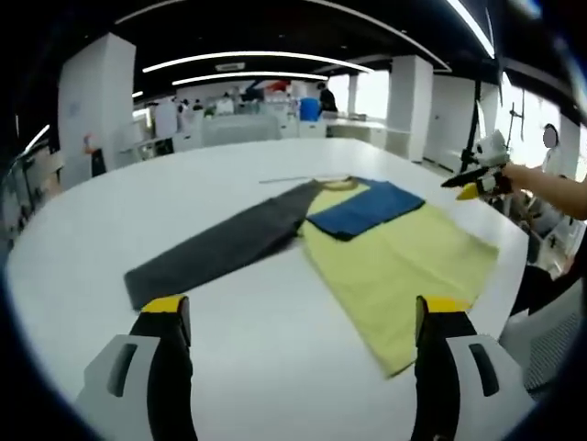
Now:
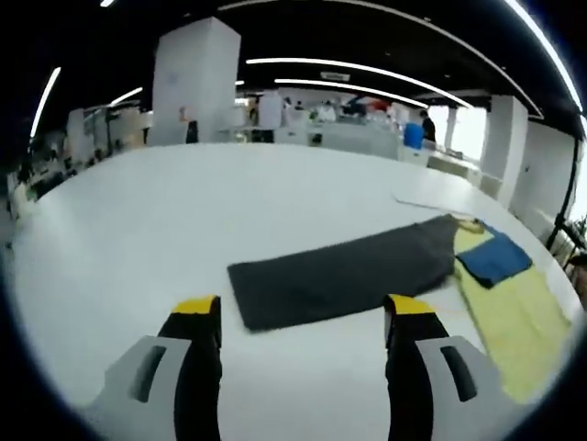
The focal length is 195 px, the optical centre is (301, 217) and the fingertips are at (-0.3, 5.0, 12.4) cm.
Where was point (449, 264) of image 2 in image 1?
[294, 227]
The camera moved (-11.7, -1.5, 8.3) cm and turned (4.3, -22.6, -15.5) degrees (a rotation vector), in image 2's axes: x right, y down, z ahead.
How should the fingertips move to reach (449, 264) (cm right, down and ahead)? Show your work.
In image 1: (294, 227)
Lens distortion: too large to triangulate
Depth ≈ 22.7 cm
Right of the camera ≈ 22.6 cm
Down from the camera ≈ 7.1 cm
Offset = (right, down, depth) - fingertips = (22.6, 7.1, 22.7) - (-0.3, 5.0, 12.4) = (22.9, 2.1, 10.3) cm
Between the fingers? no
